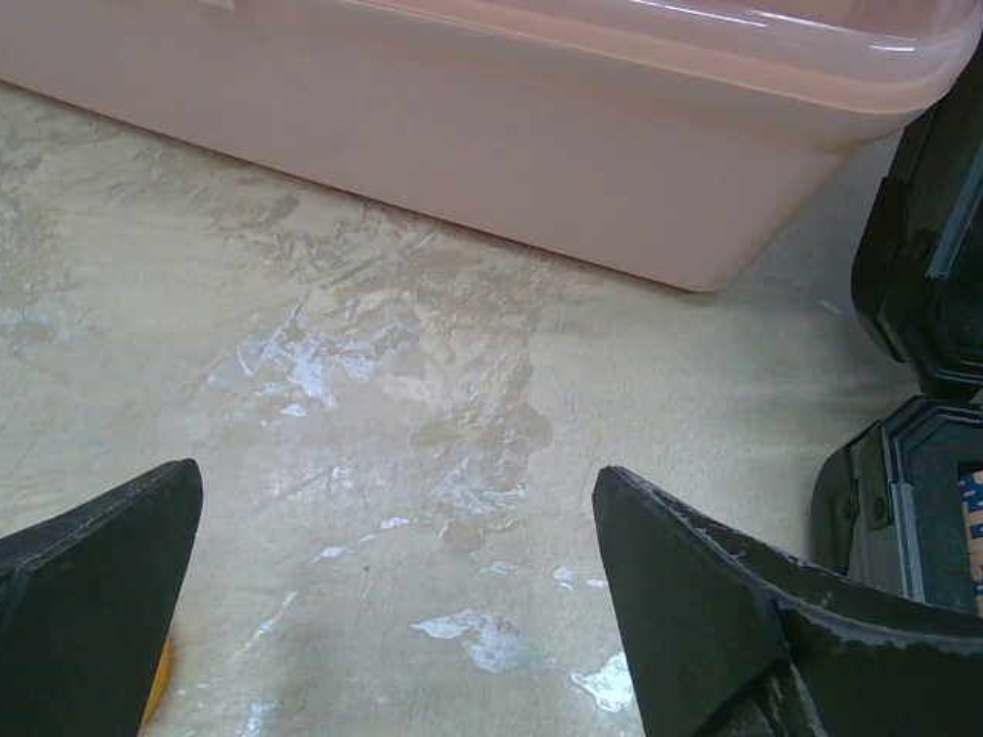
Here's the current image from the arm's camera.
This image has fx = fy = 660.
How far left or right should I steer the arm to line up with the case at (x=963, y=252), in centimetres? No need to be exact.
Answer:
16cm to the right
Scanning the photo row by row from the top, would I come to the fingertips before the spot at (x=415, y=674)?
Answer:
yes
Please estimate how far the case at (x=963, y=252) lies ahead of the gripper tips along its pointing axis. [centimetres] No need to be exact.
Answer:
6cm
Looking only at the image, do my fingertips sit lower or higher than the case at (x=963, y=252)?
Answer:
lower
